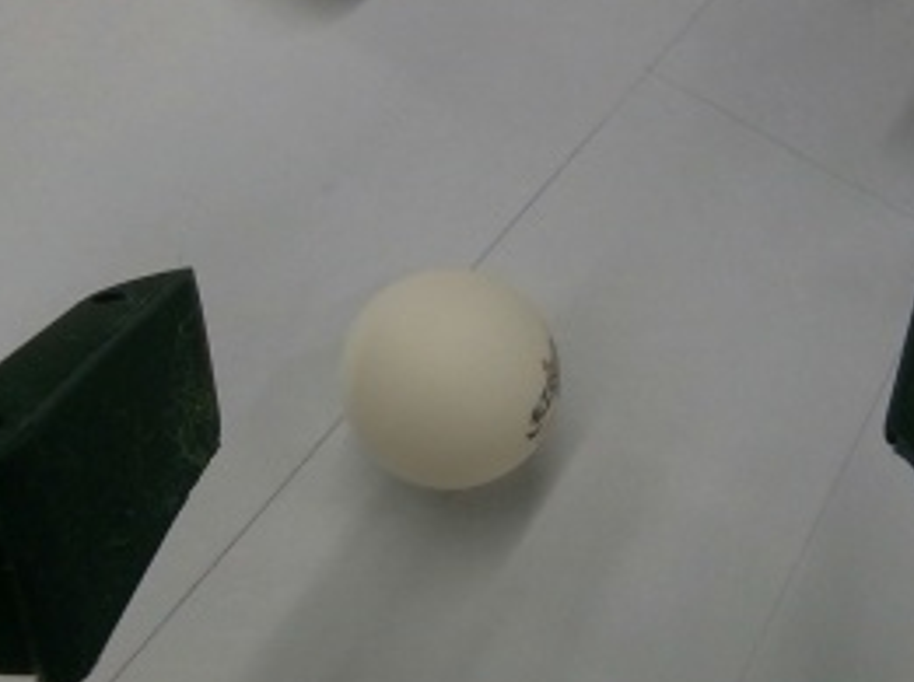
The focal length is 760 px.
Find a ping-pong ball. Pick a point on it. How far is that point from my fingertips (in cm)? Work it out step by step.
Where the fingertips would meet: at (536, 337), depth ≈ 10.8 cm
Ping-pong ball: at (449, 347), depth ≈ 12.4 cm
Ahead = object depth − fingertip depth = 12.4 − 10.8 = 1.6 cm
Right of the fingertips ≈ -1.3 cm
Down from the fingertips ≈ 0.1 cm
Total distance = √(ahead² + right² + down²) = √(1.6² + (-1.3)² + 0.1²) = 2.1 cm
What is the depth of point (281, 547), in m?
0.143
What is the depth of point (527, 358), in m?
0.128
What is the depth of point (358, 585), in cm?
14.1
